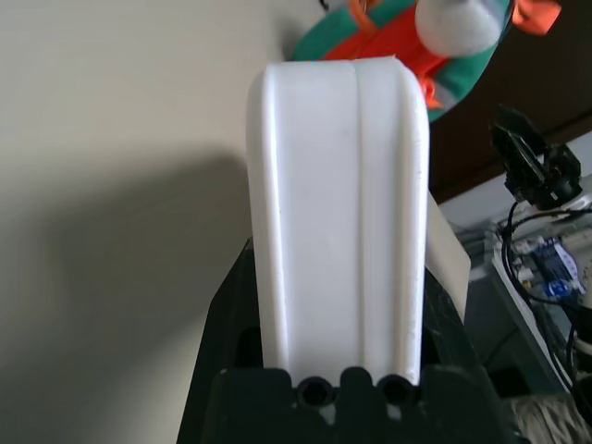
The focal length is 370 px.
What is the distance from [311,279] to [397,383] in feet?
0.076

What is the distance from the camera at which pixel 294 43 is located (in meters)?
0.499

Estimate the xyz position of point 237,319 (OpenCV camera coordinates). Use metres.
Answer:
(-0.013, 0.020, 0.077)

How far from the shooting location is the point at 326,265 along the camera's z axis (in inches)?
2.44

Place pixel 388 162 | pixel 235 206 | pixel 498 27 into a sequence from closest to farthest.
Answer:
1. pixel 388 162
2. pixel 235 206
3. pixel 498 27

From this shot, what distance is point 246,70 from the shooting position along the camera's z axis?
13.73 inches

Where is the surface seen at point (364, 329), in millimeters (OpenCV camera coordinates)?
(12, 19, 65)

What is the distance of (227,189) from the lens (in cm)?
24.9

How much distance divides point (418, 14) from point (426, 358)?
38.6 cm

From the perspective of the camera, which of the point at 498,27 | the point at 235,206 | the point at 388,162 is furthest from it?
the point at 498,27

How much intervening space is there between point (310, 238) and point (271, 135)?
0.71 inches

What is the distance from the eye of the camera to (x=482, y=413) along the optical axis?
0.184ft

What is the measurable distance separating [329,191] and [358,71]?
0.070ft

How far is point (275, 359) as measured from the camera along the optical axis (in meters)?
0.066

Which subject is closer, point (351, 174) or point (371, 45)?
point (351, 174)

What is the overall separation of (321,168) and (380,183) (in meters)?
0.010

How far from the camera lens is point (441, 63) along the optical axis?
1.285 feet

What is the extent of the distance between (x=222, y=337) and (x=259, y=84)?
0.049 metres

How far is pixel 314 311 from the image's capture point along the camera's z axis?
0.064 meters

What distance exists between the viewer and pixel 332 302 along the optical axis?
63 millimetres

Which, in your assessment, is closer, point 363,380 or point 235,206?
point 363,380

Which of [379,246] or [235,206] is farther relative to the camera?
[235,206]

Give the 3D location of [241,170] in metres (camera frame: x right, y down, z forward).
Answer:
(-0.041, -0.040, 0.273)
